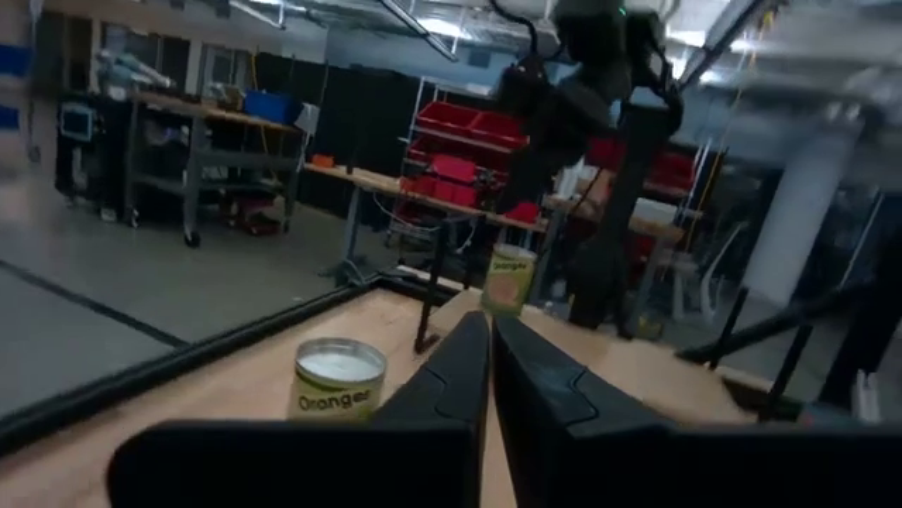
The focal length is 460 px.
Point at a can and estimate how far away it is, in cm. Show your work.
Location: (340, 364)
Opposite edges: (294, 377), (383, 383)
Size in the image = sqrt((383 - 294)^2 + (383 - 377)^2) = 89 px
Actual size ≈ 6.2 cm
Depth = focal length * actual size / size in the image = 460 * 6.2 / 89 = 32.0 cm
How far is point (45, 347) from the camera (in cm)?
191.9
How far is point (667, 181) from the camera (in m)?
4.358
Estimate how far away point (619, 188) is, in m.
0.713
